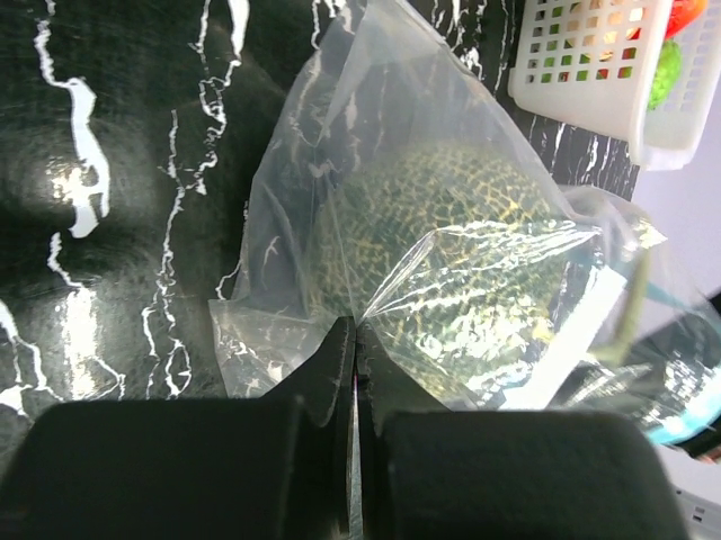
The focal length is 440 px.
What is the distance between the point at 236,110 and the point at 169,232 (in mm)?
58

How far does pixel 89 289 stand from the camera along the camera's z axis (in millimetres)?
161

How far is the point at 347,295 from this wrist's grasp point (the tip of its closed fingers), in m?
0.02

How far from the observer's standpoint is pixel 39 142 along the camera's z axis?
0.14m

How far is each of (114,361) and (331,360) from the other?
118mm

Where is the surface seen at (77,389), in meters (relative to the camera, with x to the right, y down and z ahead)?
(-0.109, 0.044, 0.167)

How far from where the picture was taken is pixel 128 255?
0.17 m

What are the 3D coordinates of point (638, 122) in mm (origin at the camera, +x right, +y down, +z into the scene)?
(163, -90, 257)

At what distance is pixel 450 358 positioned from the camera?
153mm

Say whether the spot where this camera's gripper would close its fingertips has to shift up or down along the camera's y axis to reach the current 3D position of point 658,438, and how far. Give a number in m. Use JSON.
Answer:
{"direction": "down", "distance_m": 0.073}

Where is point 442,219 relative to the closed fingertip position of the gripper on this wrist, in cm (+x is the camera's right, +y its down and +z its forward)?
(3.1, -3.9, 1.3)

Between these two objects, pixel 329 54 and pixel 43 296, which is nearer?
pixel 43 296

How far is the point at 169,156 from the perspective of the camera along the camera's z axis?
0.17m

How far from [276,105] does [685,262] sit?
2.653ft

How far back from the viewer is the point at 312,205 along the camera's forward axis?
0.704ft

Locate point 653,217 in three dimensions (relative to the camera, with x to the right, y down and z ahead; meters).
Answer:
(0.513, -0.099, 0.764)

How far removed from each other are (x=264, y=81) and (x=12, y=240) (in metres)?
0.11

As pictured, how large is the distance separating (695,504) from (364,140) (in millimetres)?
892

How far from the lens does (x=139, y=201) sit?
166 millimetres

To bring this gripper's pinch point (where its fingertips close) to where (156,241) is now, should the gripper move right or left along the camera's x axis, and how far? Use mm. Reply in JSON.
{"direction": "left", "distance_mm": 80}

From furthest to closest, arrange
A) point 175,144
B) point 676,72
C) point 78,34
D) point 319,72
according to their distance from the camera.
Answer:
point 676,72
point 319,72
point 175,144
point 78,34

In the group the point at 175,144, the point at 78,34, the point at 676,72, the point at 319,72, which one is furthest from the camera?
the point at 676,72

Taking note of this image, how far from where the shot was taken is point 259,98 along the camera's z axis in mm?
192

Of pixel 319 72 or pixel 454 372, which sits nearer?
pixel 454 372

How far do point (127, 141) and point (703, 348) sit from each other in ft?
0.92

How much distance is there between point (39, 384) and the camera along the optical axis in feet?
0.51

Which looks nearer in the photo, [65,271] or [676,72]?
[65,271]
